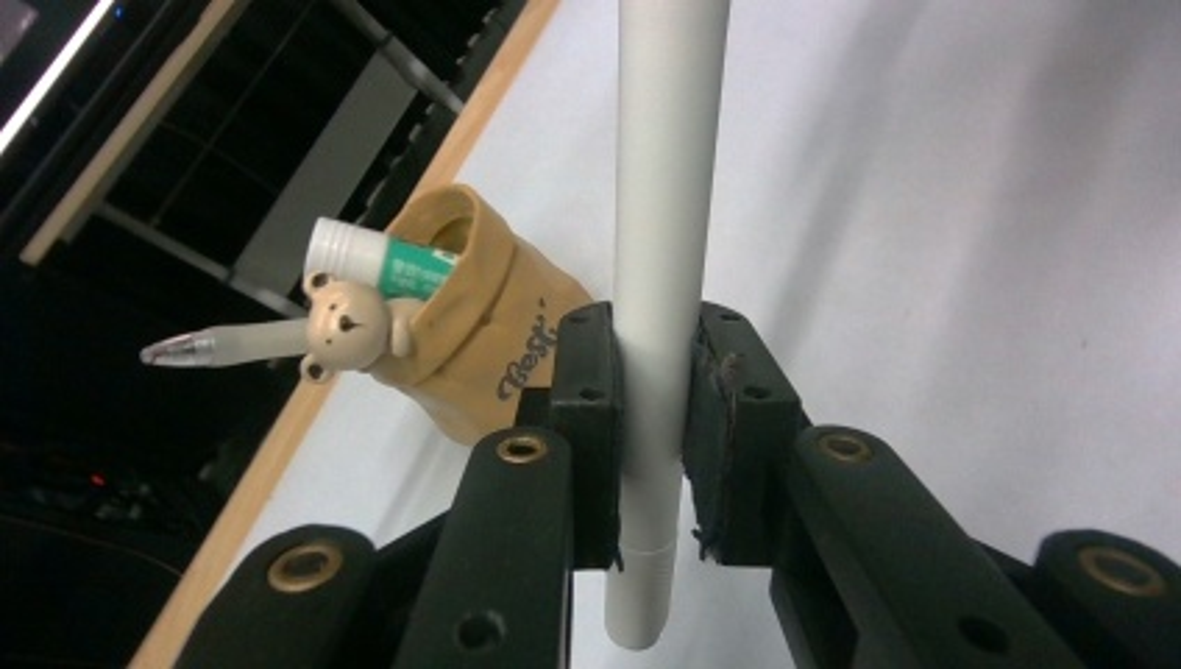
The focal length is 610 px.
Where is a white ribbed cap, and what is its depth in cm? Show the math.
Pixel: (346, 249)
Opposite edges: (309, 244), (382, 262)
Size in the image = √((382 − 309)² + (262 − 244)²) = 75 px
Actual size ≈ 2.5 cm
Depth = focal length × actual size / size in the image = 610 × 2.5 / 75 = 20.3 cm
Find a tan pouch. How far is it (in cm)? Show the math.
Pixel: (486, 324)
Opposite edges: (397, 386), (523, 241)
Size in the image = √((523 − 397)² + (386 − 241)²) = 192 px
Actual size ≈ 6.8 cm
Depth = focal length × actual size / size in the image = 610 × 6.8 / 192 = 21.6 cm
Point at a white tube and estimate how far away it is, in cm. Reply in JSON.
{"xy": [669, 29], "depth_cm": 7.3}
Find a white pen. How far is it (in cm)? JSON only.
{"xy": [227, 344], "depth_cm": 17.5}
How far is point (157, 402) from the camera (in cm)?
156.7
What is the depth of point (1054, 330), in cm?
15.4
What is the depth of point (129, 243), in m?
1.376
